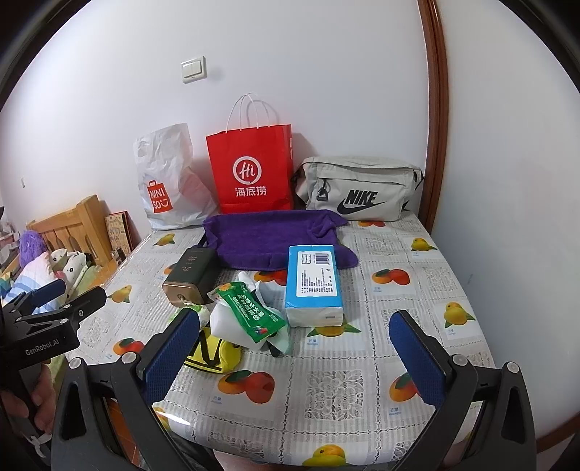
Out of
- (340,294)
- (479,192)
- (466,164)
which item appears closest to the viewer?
(340,294)

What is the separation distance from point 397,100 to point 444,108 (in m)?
0.164

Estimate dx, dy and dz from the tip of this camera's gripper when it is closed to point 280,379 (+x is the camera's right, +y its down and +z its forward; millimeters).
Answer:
(-21, 153, 148)

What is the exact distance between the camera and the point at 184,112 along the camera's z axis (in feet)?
1.973

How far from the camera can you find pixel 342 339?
329 millimetres

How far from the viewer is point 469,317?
12.46 inches

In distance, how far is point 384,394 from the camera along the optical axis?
242mm

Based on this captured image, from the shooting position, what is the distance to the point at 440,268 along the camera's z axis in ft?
1.465

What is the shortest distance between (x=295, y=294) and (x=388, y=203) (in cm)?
42.1

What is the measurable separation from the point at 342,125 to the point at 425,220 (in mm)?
466

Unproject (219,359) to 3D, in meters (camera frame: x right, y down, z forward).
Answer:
(-0.112, 0.169, 0.290)

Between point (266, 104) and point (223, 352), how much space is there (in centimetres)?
67.8

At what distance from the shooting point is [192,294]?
368mm

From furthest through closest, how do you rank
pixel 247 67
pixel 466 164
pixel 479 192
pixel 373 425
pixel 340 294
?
pixel 247 67
pixel 466 164
pixel 479 192
pixel 340 294
pixel 373 425

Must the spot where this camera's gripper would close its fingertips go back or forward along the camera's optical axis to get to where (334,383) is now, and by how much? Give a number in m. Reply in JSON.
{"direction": "forward", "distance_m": 0.136}

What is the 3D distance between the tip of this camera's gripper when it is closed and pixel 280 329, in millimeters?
195

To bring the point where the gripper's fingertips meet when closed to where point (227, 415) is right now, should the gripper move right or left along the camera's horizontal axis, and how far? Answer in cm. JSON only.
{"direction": "left", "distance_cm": 9.2}

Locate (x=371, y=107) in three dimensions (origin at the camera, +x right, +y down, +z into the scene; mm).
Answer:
(246, -445, 584)

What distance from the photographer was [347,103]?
0.584 meters

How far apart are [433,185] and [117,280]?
104.5cm

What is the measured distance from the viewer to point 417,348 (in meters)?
0.076

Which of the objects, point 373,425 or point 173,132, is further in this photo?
point 173,132

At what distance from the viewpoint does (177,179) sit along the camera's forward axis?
0.544 metres

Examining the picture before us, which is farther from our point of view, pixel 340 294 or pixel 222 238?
pixel 222 238

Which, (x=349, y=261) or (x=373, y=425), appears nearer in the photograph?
(x=373, y=425)

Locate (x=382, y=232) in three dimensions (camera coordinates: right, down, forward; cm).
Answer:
(24.3, -3.8, 58.5)

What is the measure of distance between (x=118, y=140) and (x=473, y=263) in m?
1.350
